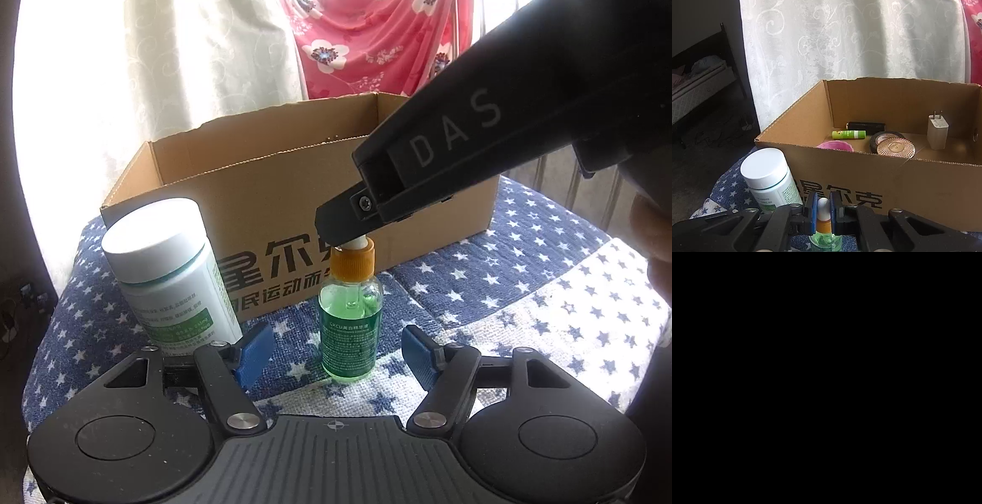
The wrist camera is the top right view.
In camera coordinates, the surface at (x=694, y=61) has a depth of 2.205 meters.
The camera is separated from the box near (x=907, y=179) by 0.176 meters.
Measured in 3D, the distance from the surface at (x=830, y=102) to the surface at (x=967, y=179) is 0.312 meters.
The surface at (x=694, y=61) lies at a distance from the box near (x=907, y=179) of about 2.887 meters.
